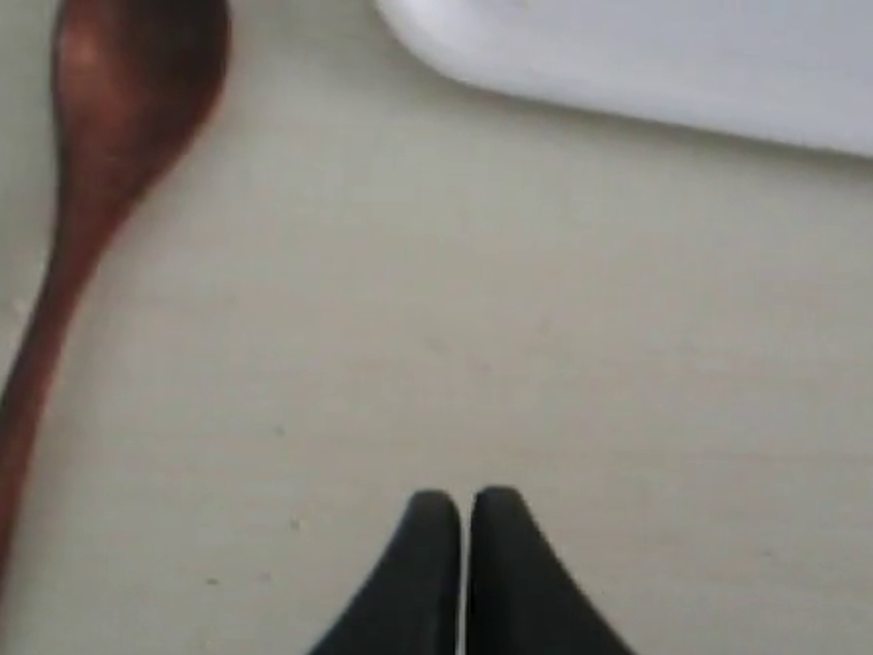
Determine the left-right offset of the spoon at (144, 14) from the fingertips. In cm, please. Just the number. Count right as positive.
-7.2
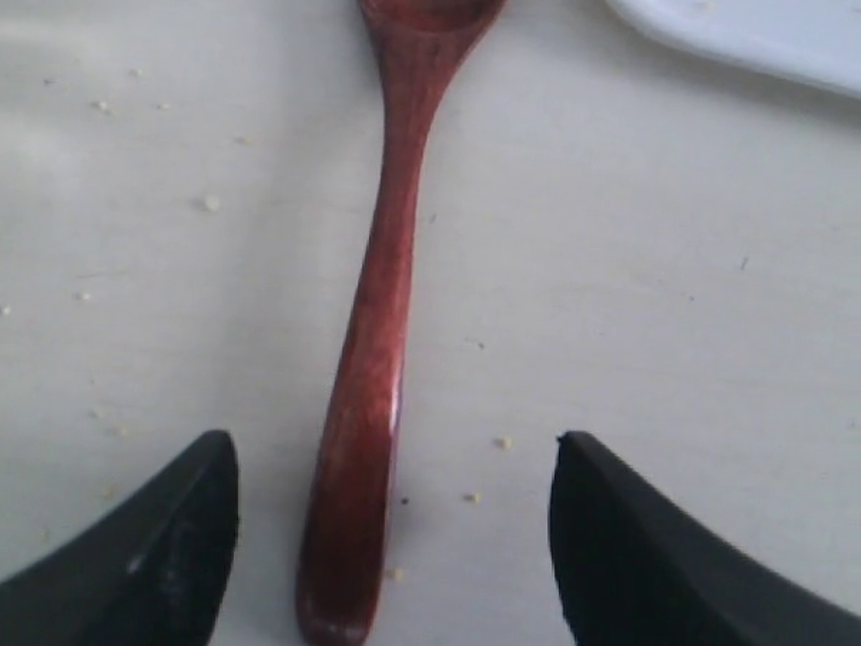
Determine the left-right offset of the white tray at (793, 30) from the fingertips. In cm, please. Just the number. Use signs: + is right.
+10.5
